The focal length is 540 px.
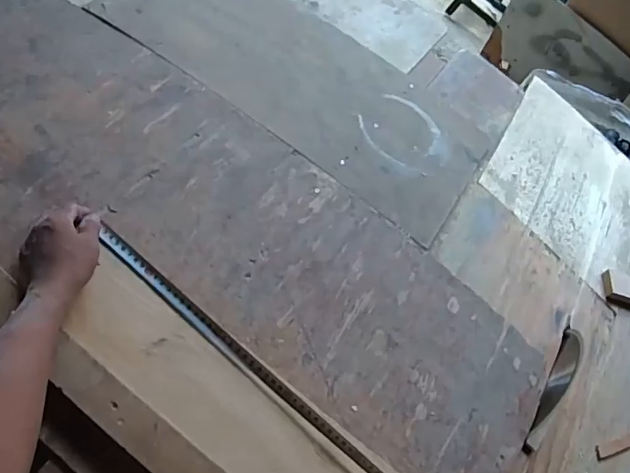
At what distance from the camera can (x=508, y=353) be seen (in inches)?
27.34

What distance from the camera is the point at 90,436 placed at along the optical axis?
47.4cm

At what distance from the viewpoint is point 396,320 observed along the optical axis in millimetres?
668

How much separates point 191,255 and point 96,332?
5.87 inches

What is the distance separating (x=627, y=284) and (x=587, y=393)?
0.243 metres

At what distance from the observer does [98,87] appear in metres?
0.700

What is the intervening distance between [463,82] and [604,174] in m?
0.361

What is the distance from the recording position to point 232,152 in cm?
71.6

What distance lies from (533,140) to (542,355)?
45.0 cm

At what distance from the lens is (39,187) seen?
1.975ft

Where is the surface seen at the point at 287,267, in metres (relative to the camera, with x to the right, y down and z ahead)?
(-0.033, 0.038, 0.652)

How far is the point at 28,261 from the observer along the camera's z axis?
505 mm

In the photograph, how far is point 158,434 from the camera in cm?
48.1

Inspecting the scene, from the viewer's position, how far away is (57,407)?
47.1 cm

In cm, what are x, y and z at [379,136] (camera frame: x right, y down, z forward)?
(10.2, -15.4, 82.0)

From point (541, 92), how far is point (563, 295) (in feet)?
1.628

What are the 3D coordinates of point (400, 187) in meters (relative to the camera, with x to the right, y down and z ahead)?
(0.124, -0.071, 0.776)
